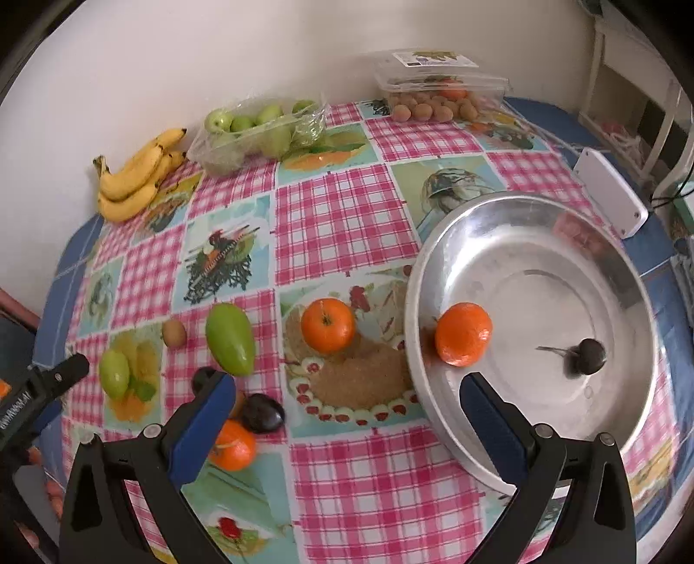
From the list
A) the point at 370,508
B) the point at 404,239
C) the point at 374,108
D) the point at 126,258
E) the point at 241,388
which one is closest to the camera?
the point at 370,508

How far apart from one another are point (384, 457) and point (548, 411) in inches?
4.75

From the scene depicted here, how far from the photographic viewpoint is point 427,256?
16.5 cm

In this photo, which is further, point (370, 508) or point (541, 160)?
point (541, 160)

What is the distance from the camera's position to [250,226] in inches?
9.80

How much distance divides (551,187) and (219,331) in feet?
1.153

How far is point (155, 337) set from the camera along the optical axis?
21.5 centimetres

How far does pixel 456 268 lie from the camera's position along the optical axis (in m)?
0.185

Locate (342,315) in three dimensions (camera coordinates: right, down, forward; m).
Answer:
(-0.002, 0.011, 0.165)

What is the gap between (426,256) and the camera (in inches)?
6.52

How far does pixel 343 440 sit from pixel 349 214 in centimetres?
18.4

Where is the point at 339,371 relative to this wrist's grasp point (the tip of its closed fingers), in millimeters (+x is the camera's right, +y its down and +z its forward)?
(-5, 13, 47)

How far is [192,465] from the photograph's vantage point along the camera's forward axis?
6.2cm

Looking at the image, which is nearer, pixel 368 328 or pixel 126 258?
pixel 368 328

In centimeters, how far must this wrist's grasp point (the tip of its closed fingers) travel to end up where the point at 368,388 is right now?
4.7

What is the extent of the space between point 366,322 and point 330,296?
34 mm

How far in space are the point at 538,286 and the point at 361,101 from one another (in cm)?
37.0

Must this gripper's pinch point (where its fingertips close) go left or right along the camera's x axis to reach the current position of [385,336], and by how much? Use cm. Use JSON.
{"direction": "right", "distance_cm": 2.7}

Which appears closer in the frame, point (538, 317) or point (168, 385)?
point (538, 317)

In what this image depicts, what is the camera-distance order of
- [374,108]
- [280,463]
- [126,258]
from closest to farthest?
1. [280,463]
2. [126,258]
3. [374,108]

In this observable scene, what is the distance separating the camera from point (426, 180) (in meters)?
0.235

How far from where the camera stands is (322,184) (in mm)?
255

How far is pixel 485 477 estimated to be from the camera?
104 mm

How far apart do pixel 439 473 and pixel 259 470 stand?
0.122 metres

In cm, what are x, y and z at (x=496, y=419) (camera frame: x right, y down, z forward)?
(5.1, 4.1, 7.3)

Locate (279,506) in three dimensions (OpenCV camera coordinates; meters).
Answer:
(-0.046, 0.144, 0.139)

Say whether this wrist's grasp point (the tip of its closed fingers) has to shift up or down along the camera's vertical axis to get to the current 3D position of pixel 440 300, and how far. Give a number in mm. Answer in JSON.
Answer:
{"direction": "up", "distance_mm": 35}
